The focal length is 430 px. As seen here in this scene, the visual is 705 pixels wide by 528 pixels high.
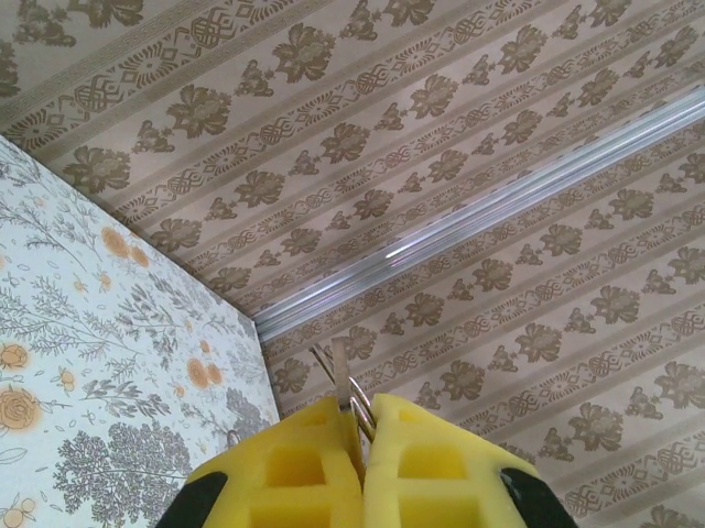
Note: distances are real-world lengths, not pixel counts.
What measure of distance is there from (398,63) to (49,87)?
1.237ft

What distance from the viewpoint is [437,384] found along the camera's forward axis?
69.7 cm

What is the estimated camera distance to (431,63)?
21.52 inches

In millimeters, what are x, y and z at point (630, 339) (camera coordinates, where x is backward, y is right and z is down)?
(-643, 415, 113)

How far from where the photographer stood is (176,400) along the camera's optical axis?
0.456 metres

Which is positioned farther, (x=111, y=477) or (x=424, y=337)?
(x=424, y=337)

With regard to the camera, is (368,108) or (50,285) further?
(368,108)

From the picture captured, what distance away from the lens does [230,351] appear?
64.2 centimetres

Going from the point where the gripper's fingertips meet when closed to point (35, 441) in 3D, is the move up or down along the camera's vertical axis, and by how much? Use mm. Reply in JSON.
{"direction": "down", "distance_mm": 85}

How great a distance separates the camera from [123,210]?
1.786 ft

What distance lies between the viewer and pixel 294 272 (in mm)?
773

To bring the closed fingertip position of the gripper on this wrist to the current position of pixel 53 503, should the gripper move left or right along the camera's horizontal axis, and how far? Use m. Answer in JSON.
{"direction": "left", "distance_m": 0.200}

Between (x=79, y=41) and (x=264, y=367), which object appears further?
(x=264, y=367)

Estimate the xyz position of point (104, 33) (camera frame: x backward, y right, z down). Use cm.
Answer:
(-39.4, -23.4, -21.5)

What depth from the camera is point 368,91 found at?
0.545m

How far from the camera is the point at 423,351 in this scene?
0.731 meters

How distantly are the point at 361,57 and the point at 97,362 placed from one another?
1.401 feet

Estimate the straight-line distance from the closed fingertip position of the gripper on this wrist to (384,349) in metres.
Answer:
0.673

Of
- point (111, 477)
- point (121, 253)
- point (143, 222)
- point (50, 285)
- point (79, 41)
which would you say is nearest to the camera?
point (111, 477)

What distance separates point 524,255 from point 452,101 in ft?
1.015

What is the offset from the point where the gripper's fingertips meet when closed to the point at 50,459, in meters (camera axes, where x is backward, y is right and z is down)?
(-0.196, -0.211, 0.099)

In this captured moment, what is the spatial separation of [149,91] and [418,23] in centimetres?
31.1

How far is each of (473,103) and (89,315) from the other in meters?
0.553

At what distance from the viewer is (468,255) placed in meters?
0.789

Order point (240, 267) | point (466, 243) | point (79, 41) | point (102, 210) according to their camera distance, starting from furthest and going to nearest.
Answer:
point (466, 243), point (240, 267), point (102, 210), point (79, 41)

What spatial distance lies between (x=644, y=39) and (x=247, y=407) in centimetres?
80.5

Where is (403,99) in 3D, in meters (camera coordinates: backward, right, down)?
(-0.573, 0.064, -0.222)
